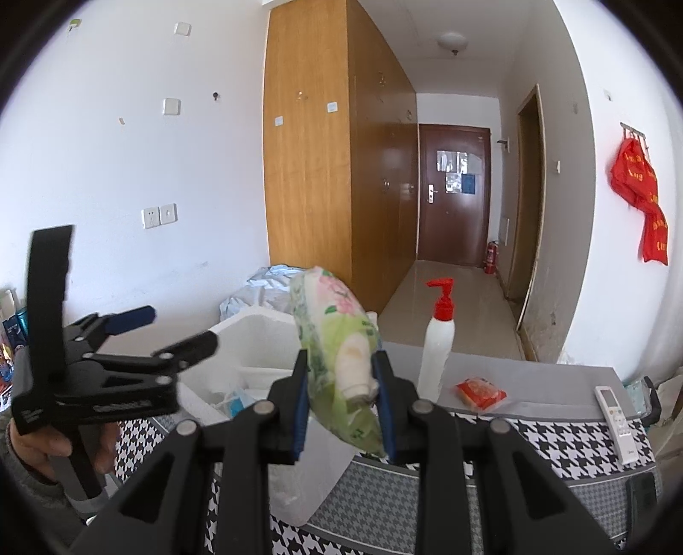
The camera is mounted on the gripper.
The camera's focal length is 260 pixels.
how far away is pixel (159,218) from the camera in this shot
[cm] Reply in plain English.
The depth of pixel (159,218) is 92.5 cm.
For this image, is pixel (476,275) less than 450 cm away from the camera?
yes
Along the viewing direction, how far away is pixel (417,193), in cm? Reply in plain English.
The camera sees pixel (417,193) at a depth of 342.2 cm.
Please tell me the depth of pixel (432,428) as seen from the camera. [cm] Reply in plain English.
From the viewpoint of this photo, pixel (432,428) is 6.8 cm away.
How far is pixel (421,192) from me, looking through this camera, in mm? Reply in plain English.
Pixel (421,192) lies at roughly 3434 mm from the camera.
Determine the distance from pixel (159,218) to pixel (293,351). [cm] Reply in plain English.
The 3D distance between pixel (159,218) and pixel (293,351) comes to 105.1 cm.
